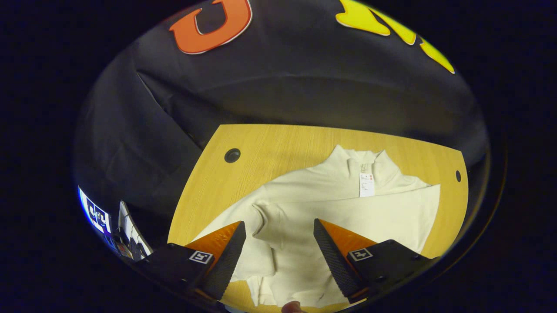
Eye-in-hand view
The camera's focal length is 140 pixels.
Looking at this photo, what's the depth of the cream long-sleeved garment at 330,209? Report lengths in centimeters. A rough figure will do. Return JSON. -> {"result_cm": 26}
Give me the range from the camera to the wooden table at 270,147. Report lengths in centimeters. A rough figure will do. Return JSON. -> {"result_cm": 40}
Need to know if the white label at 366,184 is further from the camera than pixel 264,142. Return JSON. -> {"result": false}
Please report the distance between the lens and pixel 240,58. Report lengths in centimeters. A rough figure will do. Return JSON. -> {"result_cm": 25}
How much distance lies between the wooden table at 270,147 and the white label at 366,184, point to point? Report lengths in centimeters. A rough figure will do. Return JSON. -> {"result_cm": 28}
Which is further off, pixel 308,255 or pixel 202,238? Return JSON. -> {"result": "pixel 308,255"}
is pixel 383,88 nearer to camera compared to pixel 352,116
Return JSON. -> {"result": true}
